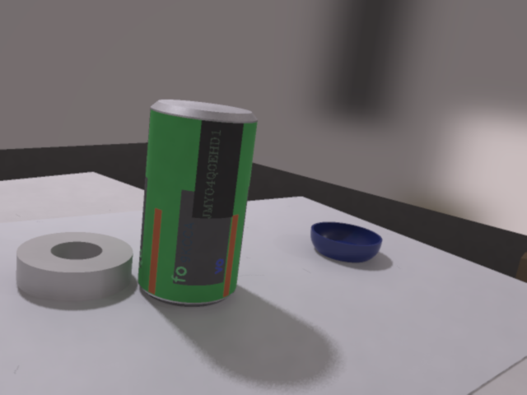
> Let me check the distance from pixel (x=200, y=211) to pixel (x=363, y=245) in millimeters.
176 mm.
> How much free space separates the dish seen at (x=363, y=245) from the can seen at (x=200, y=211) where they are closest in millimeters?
101 mm.
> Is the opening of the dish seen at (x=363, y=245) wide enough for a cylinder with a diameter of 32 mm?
Yes.
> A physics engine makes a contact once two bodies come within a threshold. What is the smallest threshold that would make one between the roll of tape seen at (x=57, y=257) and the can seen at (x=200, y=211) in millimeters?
5 mm.
